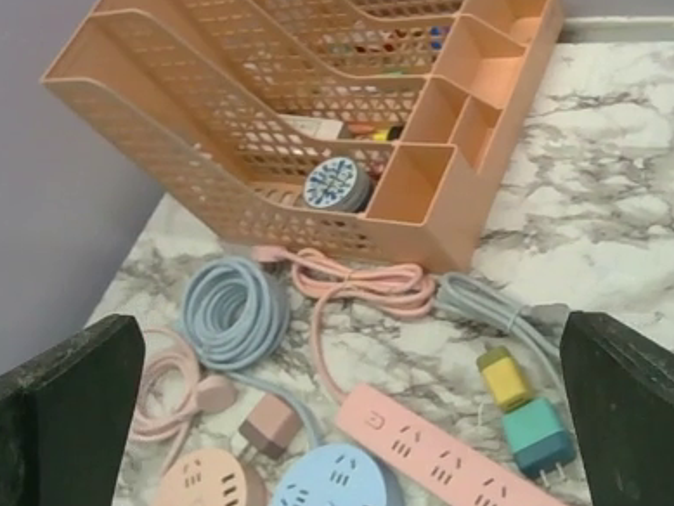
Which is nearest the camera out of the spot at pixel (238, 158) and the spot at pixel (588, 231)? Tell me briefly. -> The spot at pixel (588, 231) is nearer.
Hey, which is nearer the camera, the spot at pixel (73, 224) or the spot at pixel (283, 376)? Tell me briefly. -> The spot at pixel (283, 376).
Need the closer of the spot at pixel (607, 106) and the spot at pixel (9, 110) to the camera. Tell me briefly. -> The spot at pixel (607, 106) is closer to the camera.
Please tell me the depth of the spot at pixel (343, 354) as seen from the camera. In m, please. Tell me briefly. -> Around 0.704 metres.
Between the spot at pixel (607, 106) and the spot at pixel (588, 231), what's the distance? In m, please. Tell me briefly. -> The distance is about 0.141 metres.
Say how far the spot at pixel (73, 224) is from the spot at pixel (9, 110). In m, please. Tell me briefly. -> Close to 0.156 metres.
